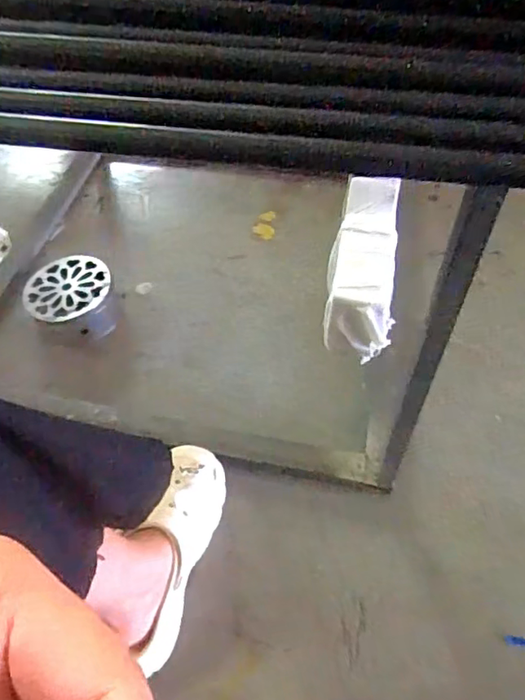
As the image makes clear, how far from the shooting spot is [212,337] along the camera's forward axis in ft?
2.845

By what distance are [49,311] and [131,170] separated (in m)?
0.408

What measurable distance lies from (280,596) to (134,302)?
19.84 inches

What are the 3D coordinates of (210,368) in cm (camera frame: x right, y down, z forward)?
(-7.8, 2.8, 84.3)

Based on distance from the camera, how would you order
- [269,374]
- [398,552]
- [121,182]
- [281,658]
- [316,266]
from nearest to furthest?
[281,658] → [398,552] → [269,374] → [316,266] → [121,182]

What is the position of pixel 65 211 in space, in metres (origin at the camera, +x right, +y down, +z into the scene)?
(-0.367, -0.257, 1.041)

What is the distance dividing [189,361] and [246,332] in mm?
99

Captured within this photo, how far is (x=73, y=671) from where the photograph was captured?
0.375ft

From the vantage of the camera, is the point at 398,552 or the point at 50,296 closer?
the point at 398,552

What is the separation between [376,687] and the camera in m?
0.588

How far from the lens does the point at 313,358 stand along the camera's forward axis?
0.832 metres

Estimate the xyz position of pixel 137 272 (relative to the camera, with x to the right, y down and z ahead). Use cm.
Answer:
(-21.2, -13.1, 94.7)

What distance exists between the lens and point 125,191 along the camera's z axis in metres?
1.080

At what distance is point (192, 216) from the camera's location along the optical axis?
1060 millimetres

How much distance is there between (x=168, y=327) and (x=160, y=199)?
33.1 cm

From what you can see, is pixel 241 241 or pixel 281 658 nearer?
pixel 281 658

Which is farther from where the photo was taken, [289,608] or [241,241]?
[241,241]

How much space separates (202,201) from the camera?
42.67 inches

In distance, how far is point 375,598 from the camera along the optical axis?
636 millimetres

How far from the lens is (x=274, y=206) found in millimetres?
1052

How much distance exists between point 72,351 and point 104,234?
0.884 ft

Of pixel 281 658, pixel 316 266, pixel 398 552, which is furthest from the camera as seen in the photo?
pixel 316 266

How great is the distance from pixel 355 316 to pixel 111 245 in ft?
2.799
